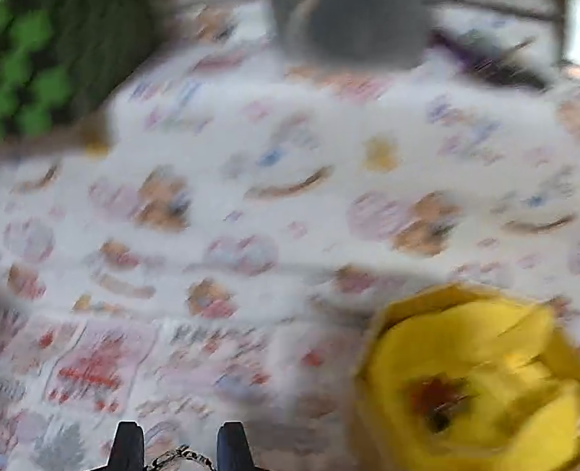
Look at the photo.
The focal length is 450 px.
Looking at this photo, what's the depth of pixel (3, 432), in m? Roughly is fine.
The depth is 0.19 meters.

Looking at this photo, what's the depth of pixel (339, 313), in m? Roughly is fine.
The depth is 0.26 meters.

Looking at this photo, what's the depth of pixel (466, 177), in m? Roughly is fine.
The depth is 0.20 meters.

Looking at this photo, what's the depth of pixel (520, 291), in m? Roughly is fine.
The depth is 0.23 meters.

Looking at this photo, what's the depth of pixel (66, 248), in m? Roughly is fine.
The depth is 0.24 meters.

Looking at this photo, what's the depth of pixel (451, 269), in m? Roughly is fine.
The depth is 0.23 meters.

